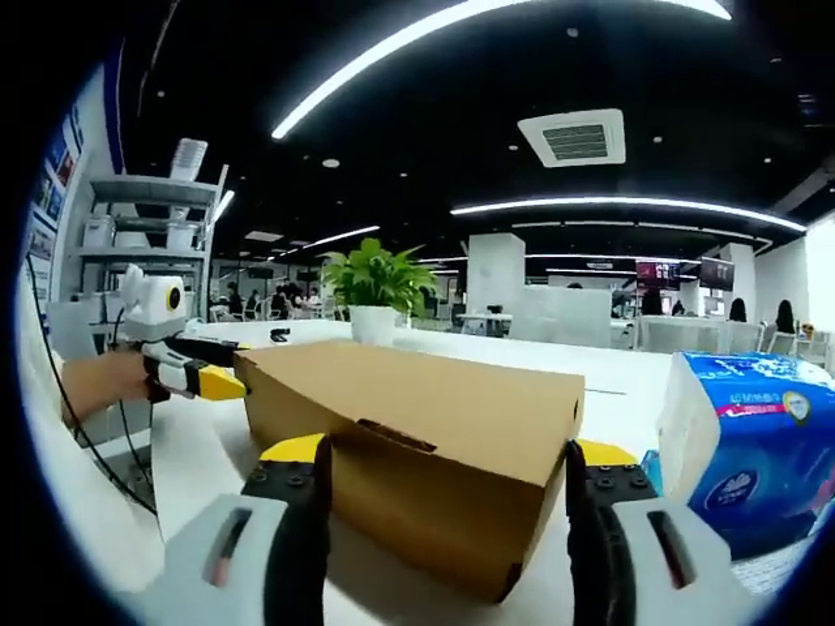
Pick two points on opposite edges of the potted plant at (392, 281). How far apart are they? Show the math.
True size ≈ 26.7 cm
Edge pixels: (347, 305), (422, 266)
Size in pixels = √((422 - 347)² + (305 - 266)²) = 85 px
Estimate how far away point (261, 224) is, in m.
4.462
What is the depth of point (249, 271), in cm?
480.1
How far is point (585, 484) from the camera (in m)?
0.067
